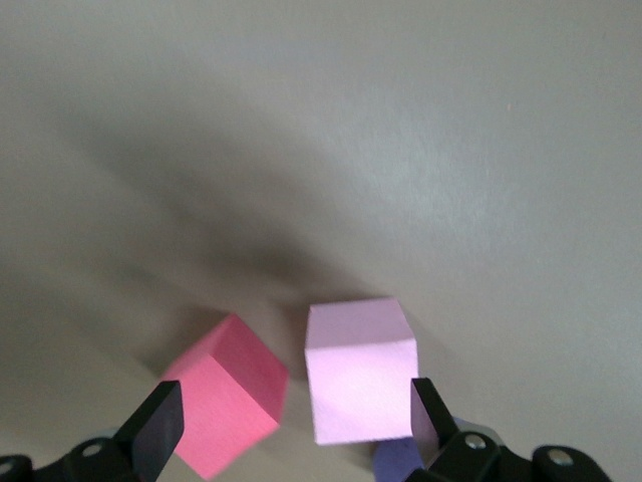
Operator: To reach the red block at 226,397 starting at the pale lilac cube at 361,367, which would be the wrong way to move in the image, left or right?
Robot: right
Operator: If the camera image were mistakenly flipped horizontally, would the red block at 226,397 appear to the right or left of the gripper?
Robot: right
